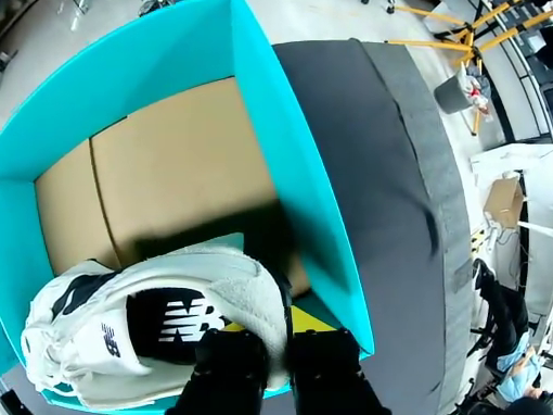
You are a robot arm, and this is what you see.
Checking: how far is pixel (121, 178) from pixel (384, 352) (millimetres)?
Roughly 444 mm.

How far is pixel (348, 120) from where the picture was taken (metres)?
Roughly 0.272 m.

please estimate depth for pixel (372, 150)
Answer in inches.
Roughly 10.9 in.

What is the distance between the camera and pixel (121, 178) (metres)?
Roughly 0.227 m.

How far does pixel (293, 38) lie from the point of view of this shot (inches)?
Roughly 42.5 in.

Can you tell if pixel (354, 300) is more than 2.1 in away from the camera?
Yep.

